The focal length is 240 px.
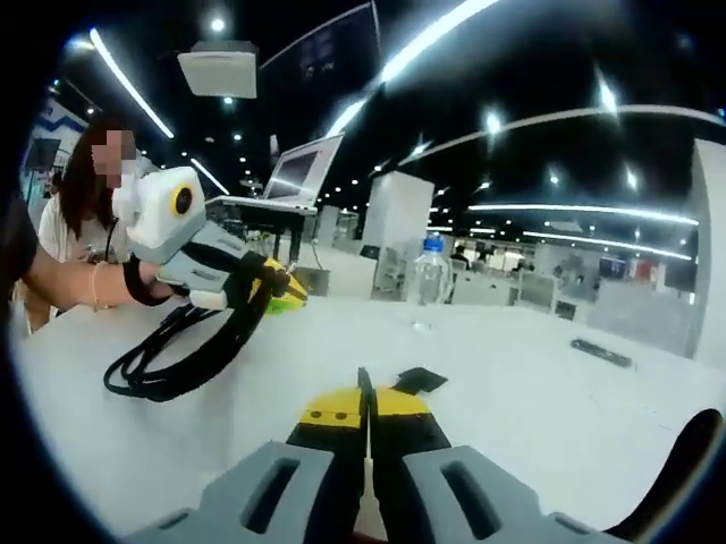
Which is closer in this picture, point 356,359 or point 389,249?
point 356,359

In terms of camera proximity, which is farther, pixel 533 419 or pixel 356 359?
pixel 356 359

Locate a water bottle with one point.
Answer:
[430, 272]

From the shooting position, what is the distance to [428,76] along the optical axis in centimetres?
200.1

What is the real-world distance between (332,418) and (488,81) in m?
3.01

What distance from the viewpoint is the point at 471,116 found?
2.52 metres

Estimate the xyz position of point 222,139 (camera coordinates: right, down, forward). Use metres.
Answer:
(-2.971, -2.577, 3.416)

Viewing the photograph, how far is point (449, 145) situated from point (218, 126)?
3971 mm

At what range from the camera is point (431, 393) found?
0.18 metres

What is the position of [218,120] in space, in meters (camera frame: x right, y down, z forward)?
(-2.662, -2.568, 2.774)

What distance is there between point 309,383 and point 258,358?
5.7 centimetres

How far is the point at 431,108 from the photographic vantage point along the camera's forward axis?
2.60 m

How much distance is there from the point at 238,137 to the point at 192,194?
472.7cm

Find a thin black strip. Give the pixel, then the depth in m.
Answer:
(422, 380), 0.206 m

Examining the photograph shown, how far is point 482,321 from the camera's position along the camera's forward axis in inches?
18.93

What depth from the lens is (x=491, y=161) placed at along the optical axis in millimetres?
3583

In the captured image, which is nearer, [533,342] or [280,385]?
[280,385]

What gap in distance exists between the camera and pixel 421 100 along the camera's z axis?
8.103ft

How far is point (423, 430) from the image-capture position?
0.221ft
